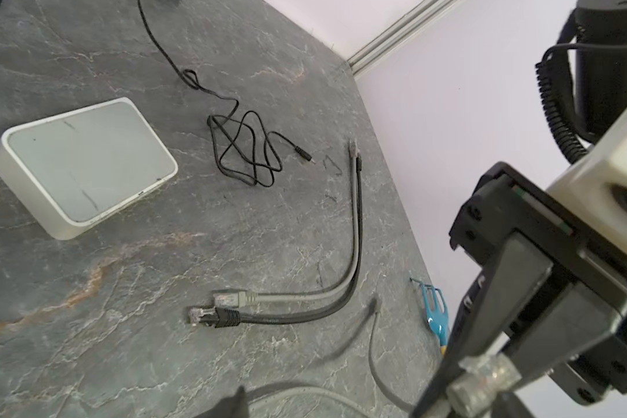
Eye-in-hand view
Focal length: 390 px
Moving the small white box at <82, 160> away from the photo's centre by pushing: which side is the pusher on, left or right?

Right

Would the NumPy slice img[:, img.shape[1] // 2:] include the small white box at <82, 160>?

No

